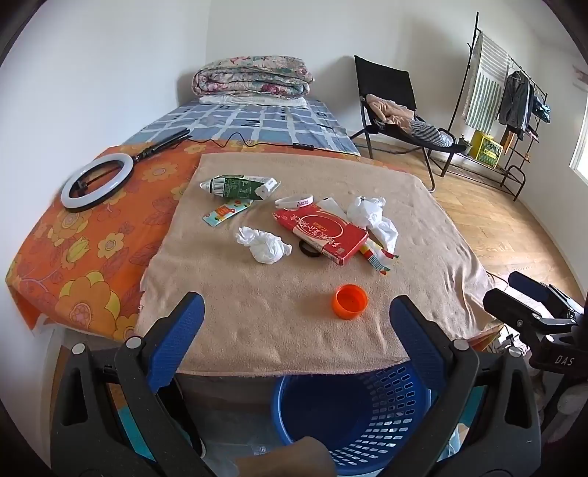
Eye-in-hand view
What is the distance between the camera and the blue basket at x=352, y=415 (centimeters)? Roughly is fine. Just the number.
38

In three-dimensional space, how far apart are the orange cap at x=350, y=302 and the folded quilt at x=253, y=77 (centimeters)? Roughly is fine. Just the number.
134

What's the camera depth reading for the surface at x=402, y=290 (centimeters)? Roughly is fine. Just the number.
33

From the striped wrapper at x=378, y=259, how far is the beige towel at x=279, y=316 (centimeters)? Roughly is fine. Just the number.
19

